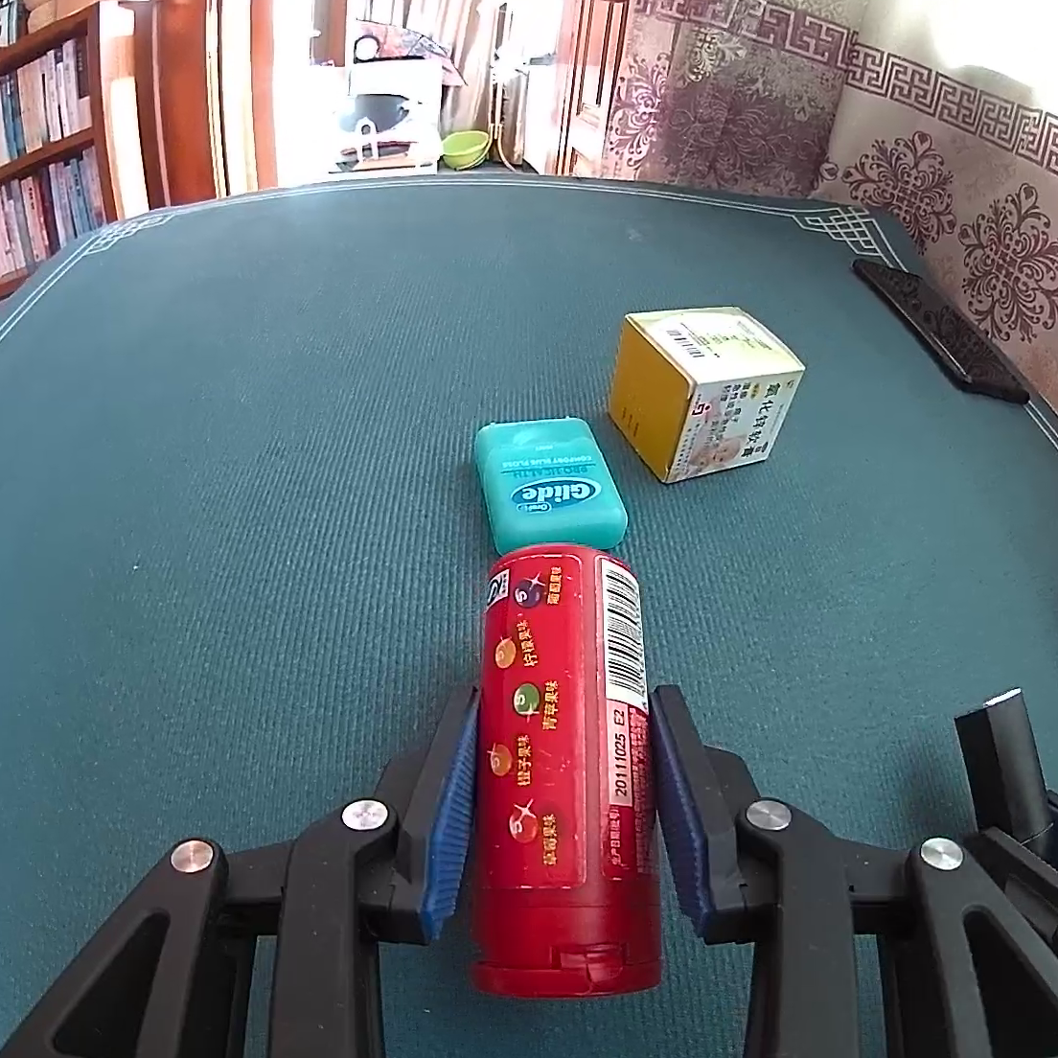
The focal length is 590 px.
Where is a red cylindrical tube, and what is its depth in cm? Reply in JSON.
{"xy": [566, 887], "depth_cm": 8.4}
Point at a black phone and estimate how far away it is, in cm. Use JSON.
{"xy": [954, 343], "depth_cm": 31.7}
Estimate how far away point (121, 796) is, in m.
0.11
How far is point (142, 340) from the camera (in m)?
0.24
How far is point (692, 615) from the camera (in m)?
0.17
